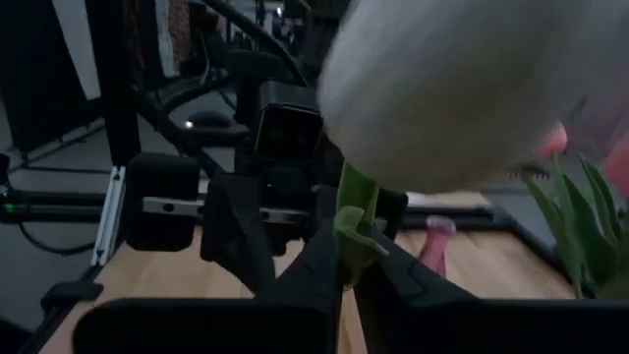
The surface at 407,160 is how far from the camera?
2.5 inches

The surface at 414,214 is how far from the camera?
25.4 inches

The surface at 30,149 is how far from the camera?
105.8 inches

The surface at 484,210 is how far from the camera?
27.0 inches

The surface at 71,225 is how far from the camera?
20.9 inches

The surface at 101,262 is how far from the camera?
17.7 inches

